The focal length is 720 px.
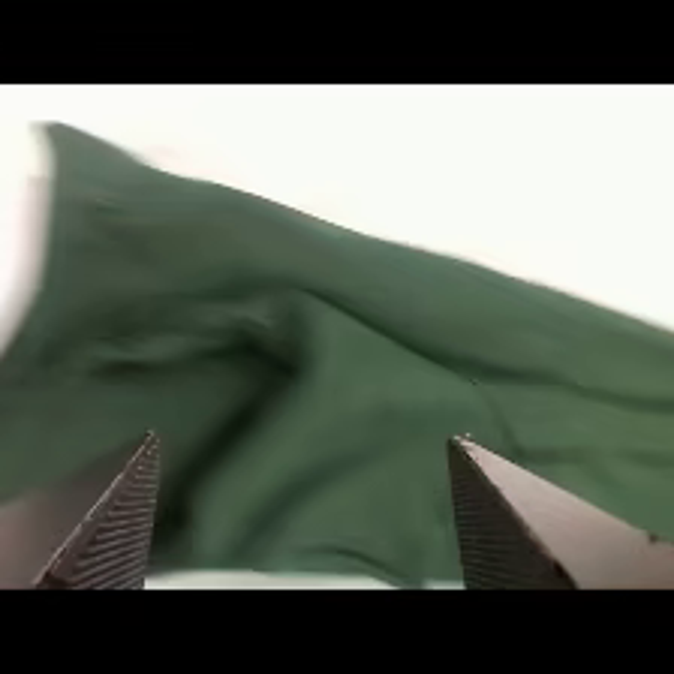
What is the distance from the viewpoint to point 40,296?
294 mm

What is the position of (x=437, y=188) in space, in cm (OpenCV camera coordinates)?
(6.3, -8.2, 36.7)

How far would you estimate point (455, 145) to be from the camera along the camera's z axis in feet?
1.210

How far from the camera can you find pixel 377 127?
352mm

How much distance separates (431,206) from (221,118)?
11.4 cm

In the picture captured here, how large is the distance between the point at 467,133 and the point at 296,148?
0.095 m

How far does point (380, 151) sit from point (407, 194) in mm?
25

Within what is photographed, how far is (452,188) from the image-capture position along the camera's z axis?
37.0cm

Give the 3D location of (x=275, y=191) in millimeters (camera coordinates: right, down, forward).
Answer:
(-18, -73, 335)

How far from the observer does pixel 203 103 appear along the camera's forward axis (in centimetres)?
32.0

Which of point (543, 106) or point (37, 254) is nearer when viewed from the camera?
point (37, 254)

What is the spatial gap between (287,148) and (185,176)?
0.166ft

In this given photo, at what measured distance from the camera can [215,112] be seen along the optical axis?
32.2 cm

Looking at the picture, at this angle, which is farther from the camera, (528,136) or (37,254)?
(528,136)

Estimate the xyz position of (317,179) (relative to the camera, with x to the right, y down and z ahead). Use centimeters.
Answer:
(0.2, -8.0, 34.2)

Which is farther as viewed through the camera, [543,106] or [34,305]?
[543,106]

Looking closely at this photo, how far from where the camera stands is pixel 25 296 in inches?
11.53

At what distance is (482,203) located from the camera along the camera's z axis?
377 millimetres

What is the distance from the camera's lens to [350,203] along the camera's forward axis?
0.350 m

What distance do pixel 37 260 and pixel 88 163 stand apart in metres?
0.045

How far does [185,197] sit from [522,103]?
19.1 cm
